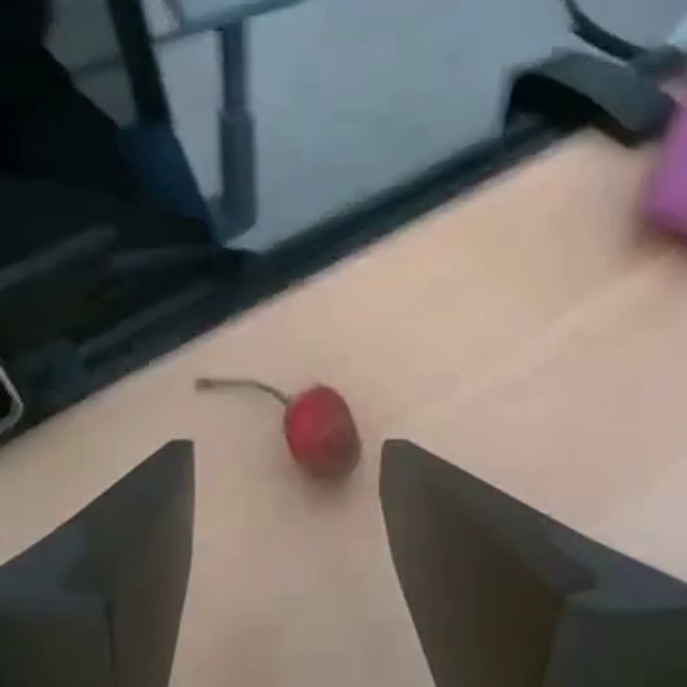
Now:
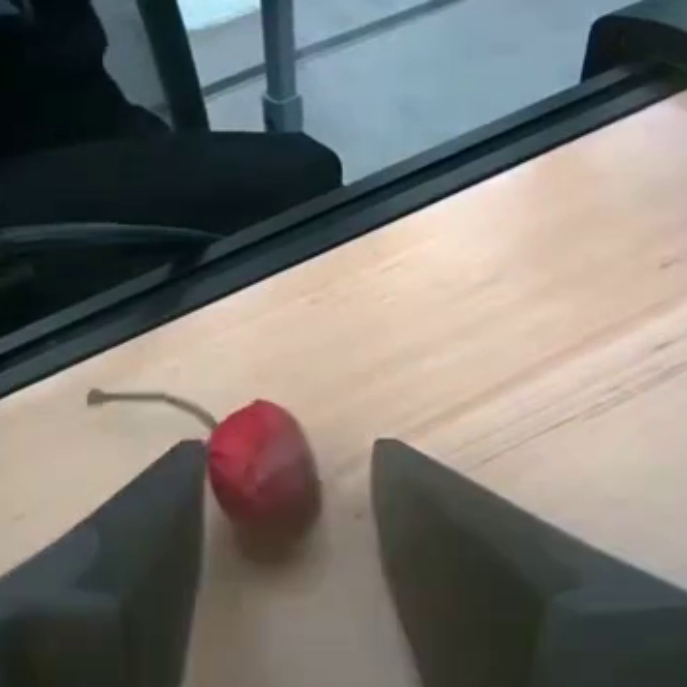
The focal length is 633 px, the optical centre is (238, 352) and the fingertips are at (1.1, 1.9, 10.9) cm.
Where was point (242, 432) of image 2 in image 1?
[308, 408]
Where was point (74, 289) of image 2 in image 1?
[146, 298]
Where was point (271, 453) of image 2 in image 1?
[328, 422]
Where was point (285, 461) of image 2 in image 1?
[337, 427]
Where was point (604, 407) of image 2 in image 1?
[544, 379]
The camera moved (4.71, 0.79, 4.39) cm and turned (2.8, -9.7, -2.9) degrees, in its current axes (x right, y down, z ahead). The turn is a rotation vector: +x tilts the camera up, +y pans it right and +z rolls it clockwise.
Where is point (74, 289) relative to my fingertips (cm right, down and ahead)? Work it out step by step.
Match in image 1: (146, 298)
Lens distortion: small
With the camera's turn undone = (146, 298) rotated by (-2.8, 9.7, 2.9) degrees = (256, 328)
Shift in x = 256 − 74 = 182 px
Pixels from centre = 256 − 238 = 18 px
Depth = (focal length × move right − pixels from centre × move ahead) / shift = (633 × 4.71 − 18 × 4.39) / 182 = (2981.43 − 79.02) / 182 = 2902.41 / 182 = 15.9 cm
Right of the camera = (x − centre x) × depth / focal length = (74 − 238) × 15.9 / 633 = -4.1 cm
Down from the camera = (y − centre y) × depth / focal length = (289 − 352) × 15.9 / 633 = -1.6 cm
From the fingertips = (right, down, depth) − fingertips = (-4.1, -1.6, 15.9) − (1.1, 1.9, 10.9) = (-5.2, -3.5, 5.0) cm
Is that point where the fingertips would close? no
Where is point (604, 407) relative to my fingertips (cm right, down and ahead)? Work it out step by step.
Match in image 1: (544, 379)
Lens distortion: small
With the camera's turn undone = (544, 379) rotated by (-2.8, 9.7, 2.9) degrees = (688, 435)
Shift in x = 688 − 604 = 84 px
Pixels from centre = 688 − 238 = 450 px
Depth = (focal length × move right − pixels from centre × move ahead) / shift = (633 × 4.71 − 450 × 4.39) / 84 = (2981.43 − 1975.5) / 84 = 1005.93 / 84 = 12.0 cm
Right of the camera = (x − centre x) × depth / focal length = (604 − 238) × 12.0 / 633 = 6.9 cm
Down from the camera = (y − centre y) × depth / focal length = (407 − 352) × 12.0 / 633 = 1.0 cm
From the fingertips = (right, down, depth) − fingertips = (6.9, 1.0, 12.0) − (1.1, 1.9, 10.9) = (5.8, -0.9, 1.1) cm
Is that point where the fingertips would close? no
